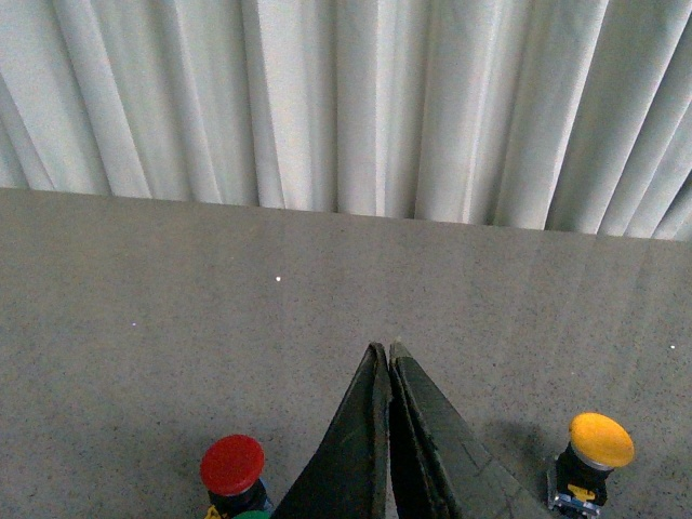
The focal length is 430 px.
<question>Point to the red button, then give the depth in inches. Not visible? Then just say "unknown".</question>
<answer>233,468, 10.1 inches</answer>
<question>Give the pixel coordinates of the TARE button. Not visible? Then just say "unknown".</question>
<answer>unknown</answer>
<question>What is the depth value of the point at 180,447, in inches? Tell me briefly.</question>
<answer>Depth: 13.5 inches.</answer>
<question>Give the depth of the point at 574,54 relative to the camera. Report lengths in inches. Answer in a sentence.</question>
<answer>I'd estimate 20.7 inches.</answer>
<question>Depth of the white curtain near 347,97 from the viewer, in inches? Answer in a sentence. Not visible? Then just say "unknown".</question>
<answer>Its depth is about 24.2 inches.</answer>
